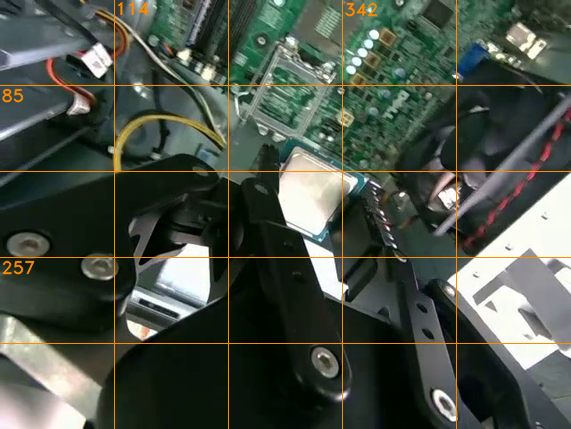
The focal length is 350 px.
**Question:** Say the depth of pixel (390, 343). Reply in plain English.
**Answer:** 8.4 cm from the camera.

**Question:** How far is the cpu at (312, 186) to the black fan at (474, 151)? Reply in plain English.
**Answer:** It's about 11.2 cm.

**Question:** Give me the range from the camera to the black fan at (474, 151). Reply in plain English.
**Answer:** About 19.9 cm.

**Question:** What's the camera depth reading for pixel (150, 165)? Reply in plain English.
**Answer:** It's about 9.8 cm away.

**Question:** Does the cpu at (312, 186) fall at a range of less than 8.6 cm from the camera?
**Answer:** No

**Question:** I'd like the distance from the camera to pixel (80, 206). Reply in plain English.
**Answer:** Pixel (80, 206) sits about 7.5 cm away.

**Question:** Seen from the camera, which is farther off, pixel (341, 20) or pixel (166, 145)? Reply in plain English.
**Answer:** Pixel (166, 145) is farther.

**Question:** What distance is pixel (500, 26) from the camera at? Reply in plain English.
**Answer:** 26.3 cm or so.

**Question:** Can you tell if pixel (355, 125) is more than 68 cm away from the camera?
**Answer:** No

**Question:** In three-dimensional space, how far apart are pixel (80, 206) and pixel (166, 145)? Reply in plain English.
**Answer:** roughly 27.6 cm

